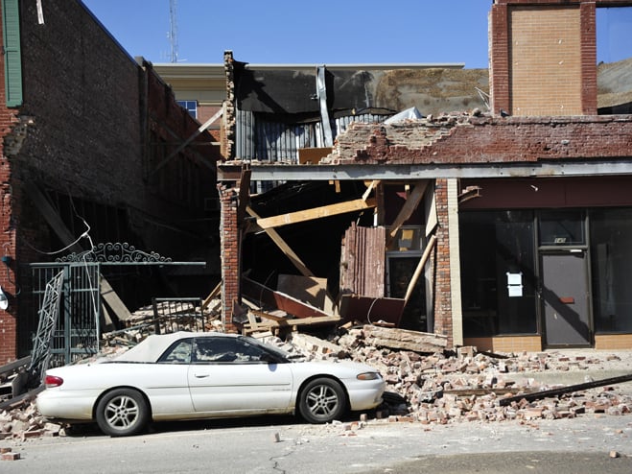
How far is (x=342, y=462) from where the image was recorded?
22.0 ft

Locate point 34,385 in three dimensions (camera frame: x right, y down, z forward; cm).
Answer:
(-480, 252, 1109)

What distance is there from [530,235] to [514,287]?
3.97 ft

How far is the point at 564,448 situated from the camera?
23.6 feet

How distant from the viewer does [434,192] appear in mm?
14080

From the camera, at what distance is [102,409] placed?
8.24 metres

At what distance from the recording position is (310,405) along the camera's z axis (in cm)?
864

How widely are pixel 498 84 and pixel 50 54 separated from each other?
9919 millimetres

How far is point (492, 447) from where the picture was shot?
23.9 ft

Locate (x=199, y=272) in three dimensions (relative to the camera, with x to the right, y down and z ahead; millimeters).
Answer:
(-3749, 1162, 21090)

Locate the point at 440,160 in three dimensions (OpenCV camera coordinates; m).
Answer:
(2.67, -1.63, 14.04)

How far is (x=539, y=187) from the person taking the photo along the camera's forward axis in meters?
14.5

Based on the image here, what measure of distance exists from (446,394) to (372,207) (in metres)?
5.95

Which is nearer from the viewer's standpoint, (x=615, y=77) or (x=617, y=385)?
(x=617, y=385)

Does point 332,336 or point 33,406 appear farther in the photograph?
point 332,336

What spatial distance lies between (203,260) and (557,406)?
14.4 meters

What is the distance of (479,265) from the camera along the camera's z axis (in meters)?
14.5

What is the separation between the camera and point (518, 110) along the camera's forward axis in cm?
1486

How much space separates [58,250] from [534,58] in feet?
36.7

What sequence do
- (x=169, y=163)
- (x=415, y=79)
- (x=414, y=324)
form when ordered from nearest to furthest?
(x=414, y=324), (x=415, y=79), (x=169, y=163)

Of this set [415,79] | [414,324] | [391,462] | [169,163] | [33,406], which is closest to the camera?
[391,462]

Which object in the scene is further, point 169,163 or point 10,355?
point 169,163

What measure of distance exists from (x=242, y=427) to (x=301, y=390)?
97 cm
